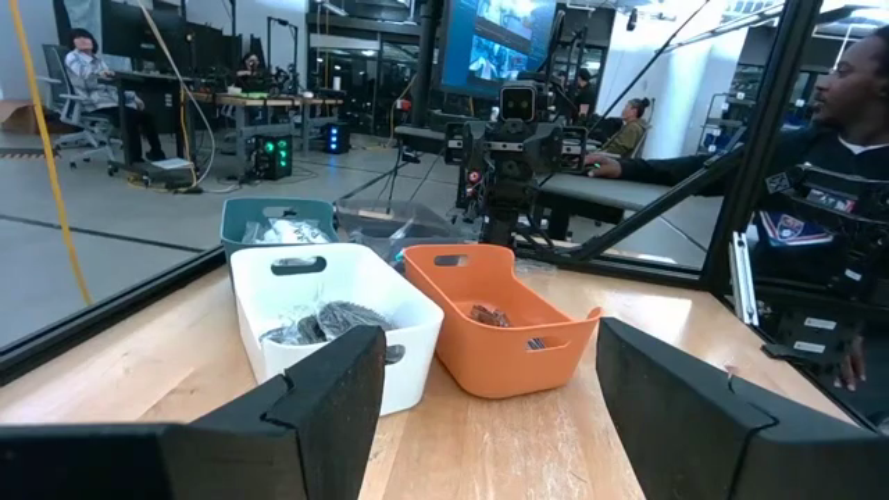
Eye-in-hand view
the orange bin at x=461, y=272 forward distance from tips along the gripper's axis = 415 mm
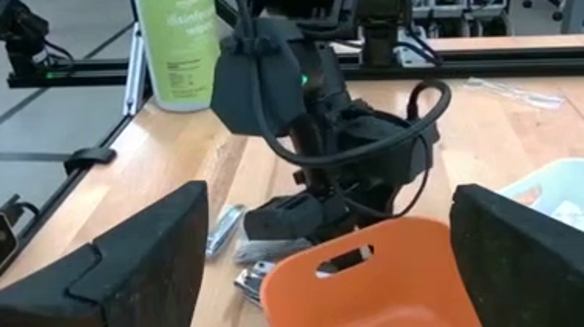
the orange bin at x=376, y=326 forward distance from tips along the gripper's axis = 188 mm
